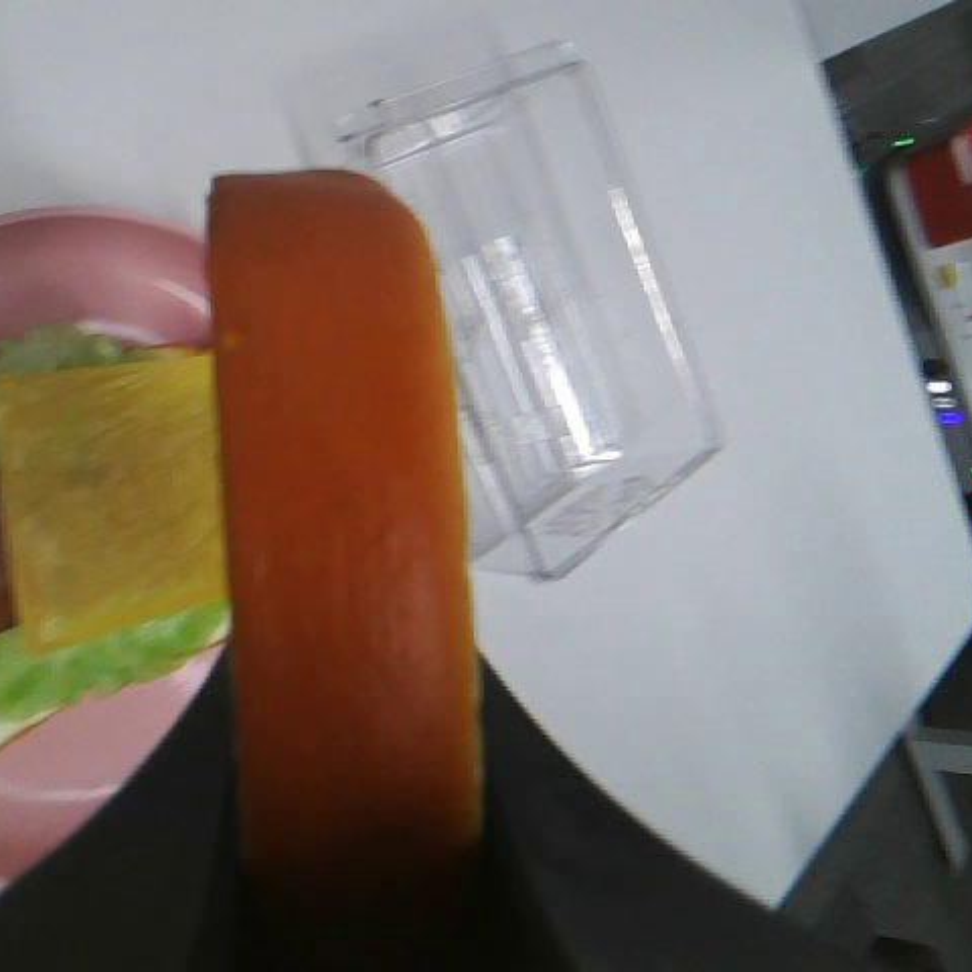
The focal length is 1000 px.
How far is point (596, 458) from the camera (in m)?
0.487
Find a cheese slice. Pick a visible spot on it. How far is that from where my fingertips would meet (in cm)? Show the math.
Where the fingertips would meet: pixel (343, 704), depth: about 12.1 cm
Cheese slice: pixel (108, 450), depth: about 30.3 cm
Forward = object depth - fingertip depth = 30.3 - 12.1 = 18.2 cm
Right of the fingertips: about -7.1 cm
Down from the fingertips: about -2.9 cm
Total distance = sqrt(forward^2 + right^2 + down^2) = sqrt(18.2^2 + (-7.1)^2 + (-2.9)^2) = 19.7 cm
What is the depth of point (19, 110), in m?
0.344
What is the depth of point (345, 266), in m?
0.077
